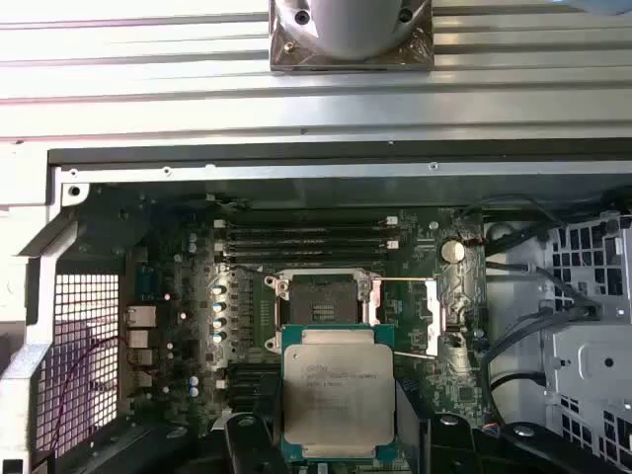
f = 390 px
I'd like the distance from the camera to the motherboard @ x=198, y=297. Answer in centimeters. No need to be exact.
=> 35 cm
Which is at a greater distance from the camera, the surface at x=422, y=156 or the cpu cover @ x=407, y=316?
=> the cpu cover @ x=407, y=316
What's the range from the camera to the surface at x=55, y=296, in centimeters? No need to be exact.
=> 22 cm
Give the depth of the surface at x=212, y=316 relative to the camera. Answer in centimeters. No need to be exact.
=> 35 cm
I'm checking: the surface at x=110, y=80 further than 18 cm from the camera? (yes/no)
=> yes
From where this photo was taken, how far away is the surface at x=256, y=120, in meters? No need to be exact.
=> 0.38 m
